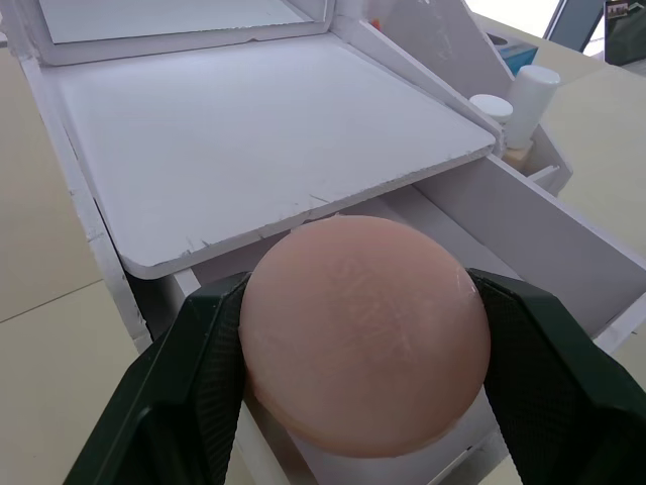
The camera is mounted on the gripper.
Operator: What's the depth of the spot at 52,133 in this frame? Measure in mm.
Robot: Approx. 127 mm
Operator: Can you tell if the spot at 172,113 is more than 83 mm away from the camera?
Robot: Yes
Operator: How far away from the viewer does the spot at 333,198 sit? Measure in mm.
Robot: Approx. 130 mm
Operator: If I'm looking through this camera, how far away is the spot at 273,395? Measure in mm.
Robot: Approx. 77 mm
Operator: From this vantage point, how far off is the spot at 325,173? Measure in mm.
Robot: Approx. 140 mm
